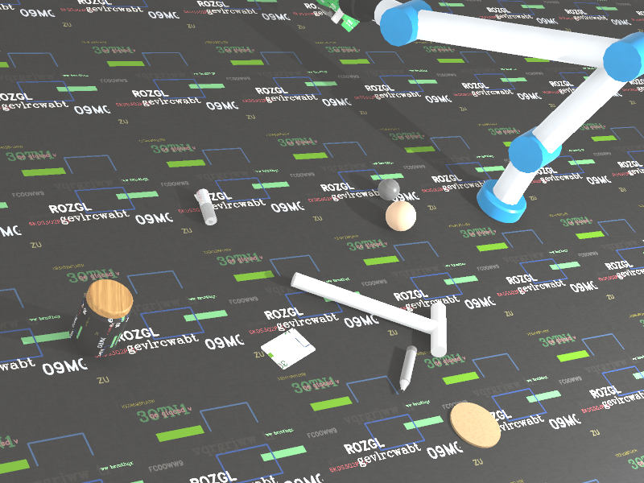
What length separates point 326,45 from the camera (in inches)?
114.44

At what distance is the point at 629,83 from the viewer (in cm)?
333.7

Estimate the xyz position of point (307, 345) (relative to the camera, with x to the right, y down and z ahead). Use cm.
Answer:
(-2.3, 17.0, 221.5)

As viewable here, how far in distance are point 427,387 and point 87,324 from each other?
601 millimetres

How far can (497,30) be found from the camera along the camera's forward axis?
2.499 meters

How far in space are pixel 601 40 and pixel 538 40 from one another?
114 millimetres

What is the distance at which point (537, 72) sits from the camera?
319.2 cm

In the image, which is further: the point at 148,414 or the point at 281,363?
the point at 281,363

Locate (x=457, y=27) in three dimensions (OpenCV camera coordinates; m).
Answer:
(0.252, -0.397, 2.525)

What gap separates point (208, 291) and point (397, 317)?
33.7cm

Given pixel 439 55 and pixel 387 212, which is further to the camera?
pixel 439 55

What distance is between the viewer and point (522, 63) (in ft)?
10.478

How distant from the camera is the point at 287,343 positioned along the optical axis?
7.218 feet

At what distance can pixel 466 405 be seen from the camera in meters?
2.257

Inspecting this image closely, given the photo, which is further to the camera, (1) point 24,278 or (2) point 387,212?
(2) point 387,212

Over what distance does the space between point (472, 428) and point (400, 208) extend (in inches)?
18.52

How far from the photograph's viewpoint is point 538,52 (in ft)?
8.137
